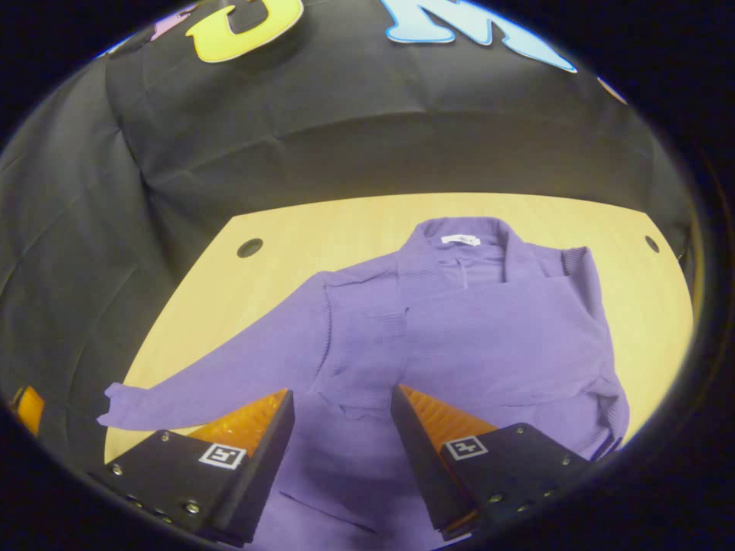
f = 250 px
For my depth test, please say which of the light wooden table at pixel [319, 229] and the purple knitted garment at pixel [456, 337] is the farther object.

That's the light wooden table.

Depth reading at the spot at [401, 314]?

It's 243 mm away.

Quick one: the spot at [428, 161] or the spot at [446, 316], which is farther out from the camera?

The spot at [428, 161] is further away.

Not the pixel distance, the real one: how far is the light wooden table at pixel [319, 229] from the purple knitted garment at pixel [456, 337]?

Just about 299 mm.

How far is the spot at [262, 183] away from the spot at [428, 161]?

~341 mm

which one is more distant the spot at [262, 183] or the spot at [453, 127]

The spot at [262, 183], it's more distant.

